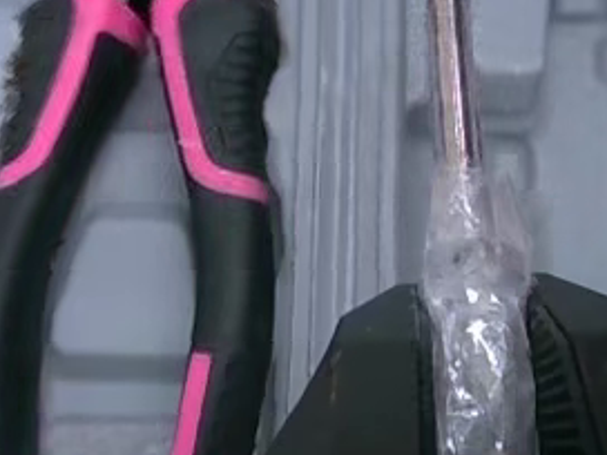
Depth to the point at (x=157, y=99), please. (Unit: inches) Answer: 6.7 in
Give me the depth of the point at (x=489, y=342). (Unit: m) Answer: 0.088 m
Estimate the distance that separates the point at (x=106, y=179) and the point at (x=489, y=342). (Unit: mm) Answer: 102 mm
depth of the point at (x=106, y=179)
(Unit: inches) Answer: 6.7 in
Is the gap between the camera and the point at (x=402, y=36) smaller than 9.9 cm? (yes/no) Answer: No
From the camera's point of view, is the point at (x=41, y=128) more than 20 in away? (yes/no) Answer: No
